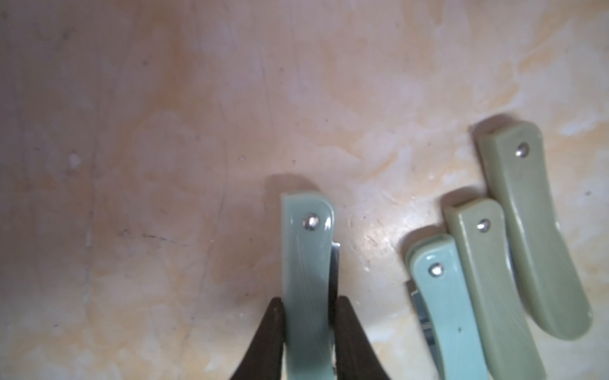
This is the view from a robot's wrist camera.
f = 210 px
Tell me how far into the scene pixel x=373, y=260 sits, measured from the camera. Use inches.
Answer:
Around 4.0 inches.
Tell me how far into the scene pixel x=526, y=156 sits, measured from the camera. Use inches.
Answer:
Around 3.4 inches.
Tell me how far into the scene pixel x=74, y=274 sits, measured from the camera. Use inches.
Answer:
Around 3.9 inches.
Tell me how far into the scene pixel x=471, y=136 sits, measured from the camera. Use inches.
Answer:
Around 3.7 inches.
Tell me how far into the scene pixel x=532, y=352 sits, measured from the camera. Use inches.
Answer:
Around 3.9 inches.
